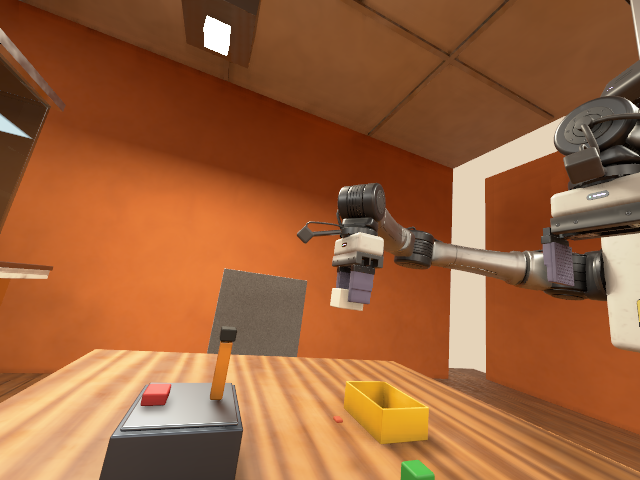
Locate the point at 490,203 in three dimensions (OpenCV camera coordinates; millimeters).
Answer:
(2952, -632, 4462)

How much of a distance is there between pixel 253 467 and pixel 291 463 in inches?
1.71

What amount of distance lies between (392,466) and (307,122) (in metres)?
3.653

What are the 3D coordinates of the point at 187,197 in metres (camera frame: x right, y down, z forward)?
(-1.422, -0.456, 2.766)

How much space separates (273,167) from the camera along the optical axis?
10.433 feet

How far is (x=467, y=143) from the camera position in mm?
3683

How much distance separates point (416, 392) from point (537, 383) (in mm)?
4088

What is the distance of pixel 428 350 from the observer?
11.952ft

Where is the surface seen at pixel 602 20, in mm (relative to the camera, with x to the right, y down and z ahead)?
(2213, -1720, 2019)

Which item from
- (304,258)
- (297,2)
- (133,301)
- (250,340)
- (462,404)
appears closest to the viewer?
(462,404)

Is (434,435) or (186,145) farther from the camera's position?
(186,145)

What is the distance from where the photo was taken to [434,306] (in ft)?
12.461

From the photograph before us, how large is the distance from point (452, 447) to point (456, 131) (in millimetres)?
3919

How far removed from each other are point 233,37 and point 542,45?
8.616ft

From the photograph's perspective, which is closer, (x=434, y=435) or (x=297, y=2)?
(x=434, y=435)

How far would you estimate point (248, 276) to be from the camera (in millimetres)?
1314

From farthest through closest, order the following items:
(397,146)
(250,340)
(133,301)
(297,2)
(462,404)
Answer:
(397,146) > (133,301) > (297,2) > (250,340) > (462,404)

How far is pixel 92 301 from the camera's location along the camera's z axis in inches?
92.19

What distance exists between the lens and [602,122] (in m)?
0.298

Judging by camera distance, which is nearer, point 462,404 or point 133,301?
point 462,404

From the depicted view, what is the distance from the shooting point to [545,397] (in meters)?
3.256

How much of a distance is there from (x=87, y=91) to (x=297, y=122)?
2.184 meters

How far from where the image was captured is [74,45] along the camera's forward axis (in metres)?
2.583
